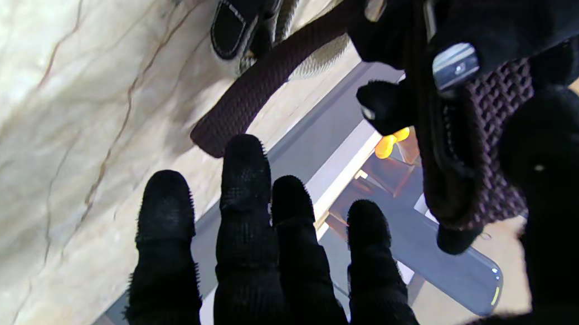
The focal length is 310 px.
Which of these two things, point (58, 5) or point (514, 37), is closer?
point (514, 37)

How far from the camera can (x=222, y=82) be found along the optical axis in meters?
0.27

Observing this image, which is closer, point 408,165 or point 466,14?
point 466,14

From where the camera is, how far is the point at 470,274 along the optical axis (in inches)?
15.97

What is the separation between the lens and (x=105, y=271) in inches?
12.22

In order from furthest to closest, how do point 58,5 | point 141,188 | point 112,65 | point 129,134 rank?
point 141,188, point 129,134, point 112,65, point 58,5

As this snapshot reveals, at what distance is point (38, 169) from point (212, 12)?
0.447ft

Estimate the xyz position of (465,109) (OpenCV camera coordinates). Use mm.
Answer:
(63, -19, 106)

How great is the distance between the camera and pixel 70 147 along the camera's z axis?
17.7 cm

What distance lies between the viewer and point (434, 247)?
424mm

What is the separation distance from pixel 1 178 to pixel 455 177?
0.21m

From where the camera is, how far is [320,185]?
477mm

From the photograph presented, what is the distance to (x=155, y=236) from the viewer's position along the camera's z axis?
101 mm

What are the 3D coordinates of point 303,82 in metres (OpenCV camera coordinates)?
(0.021, -0.115, 0.442)

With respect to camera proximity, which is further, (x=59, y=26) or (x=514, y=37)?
(x=59, y=26)

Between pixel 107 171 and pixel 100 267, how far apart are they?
0.14 meters

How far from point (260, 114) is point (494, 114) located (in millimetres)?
305

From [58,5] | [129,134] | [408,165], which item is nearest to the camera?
[58,5]

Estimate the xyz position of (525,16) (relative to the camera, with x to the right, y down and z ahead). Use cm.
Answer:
(7.2, -4.5, 9.1)

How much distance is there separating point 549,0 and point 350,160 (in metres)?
0.42

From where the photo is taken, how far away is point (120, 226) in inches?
10.94

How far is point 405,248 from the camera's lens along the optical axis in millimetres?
424

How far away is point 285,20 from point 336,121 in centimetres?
34.6
